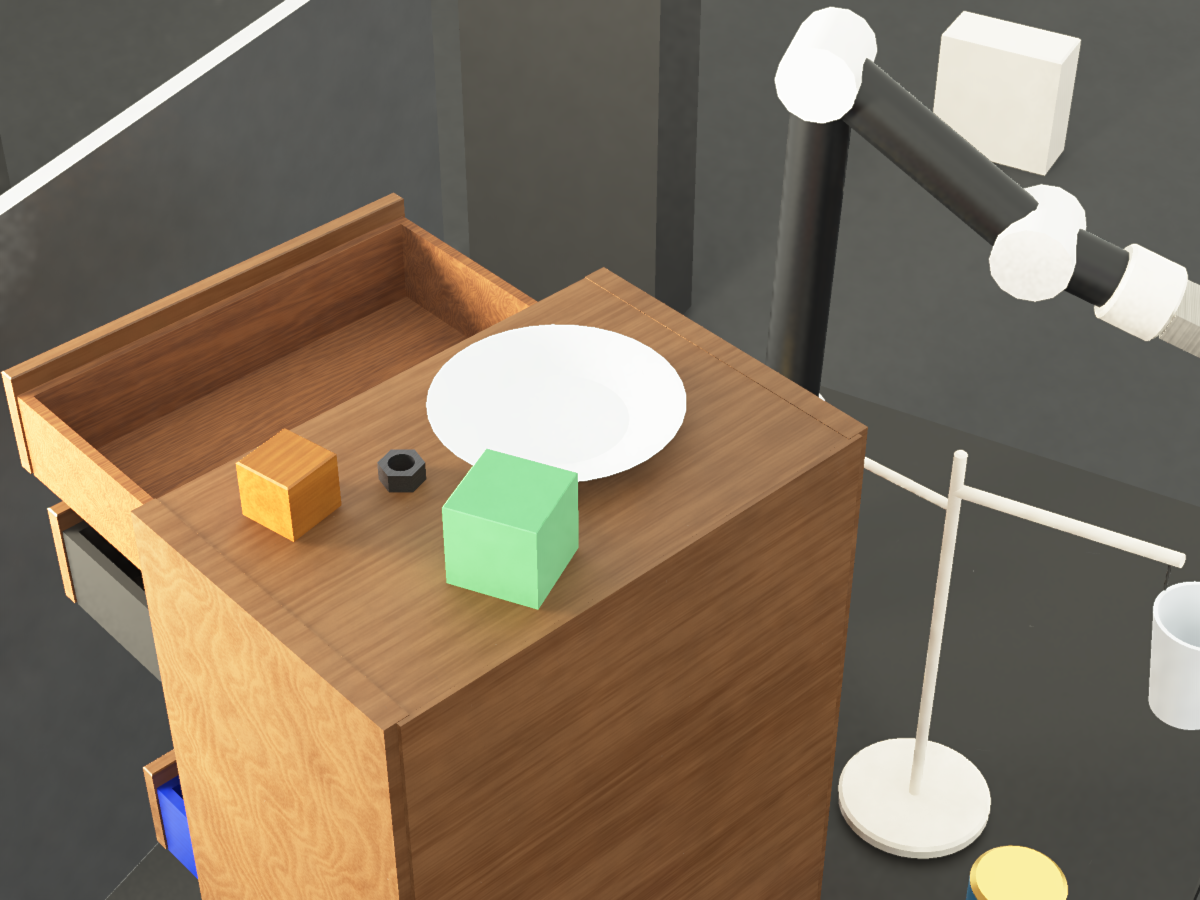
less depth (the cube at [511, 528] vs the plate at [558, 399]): The cube
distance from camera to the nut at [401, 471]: 1.29 m
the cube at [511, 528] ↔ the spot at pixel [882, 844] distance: 0.71 m
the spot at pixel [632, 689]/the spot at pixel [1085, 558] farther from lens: The spot at pixel [1085, 558]
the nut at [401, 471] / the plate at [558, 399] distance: 0.13 m
